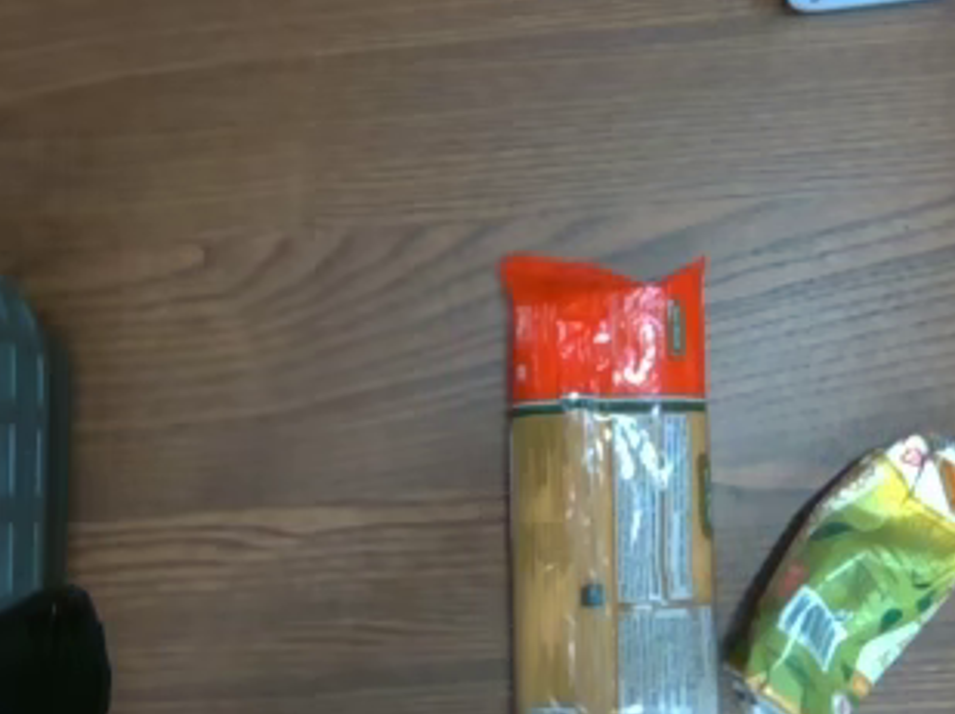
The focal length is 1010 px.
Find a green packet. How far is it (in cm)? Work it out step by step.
Location: (904, 520)
Edge pixels: (798, 536), (917, 629)
Span in pixels = √((917 - 798)² + (629 - 536)²) = 151 px
Physical span ≈ 6.0 cm
Depth = focal length × physical span / span in pixels = 1010 × 6.0 / 151 = 40.1 cm
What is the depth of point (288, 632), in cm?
43.4
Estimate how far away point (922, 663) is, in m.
0.428
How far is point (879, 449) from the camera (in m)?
0.423
